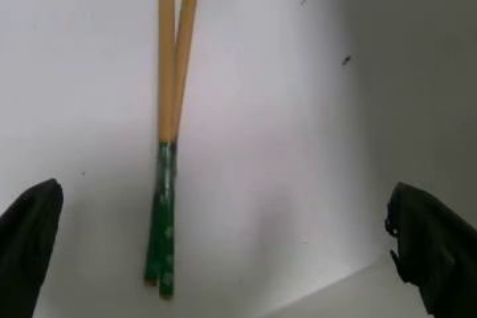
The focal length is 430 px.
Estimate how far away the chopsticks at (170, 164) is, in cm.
21.1
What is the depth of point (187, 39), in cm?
20.5
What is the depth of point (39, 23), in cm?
18.8
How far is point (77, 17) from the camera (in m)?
0.192
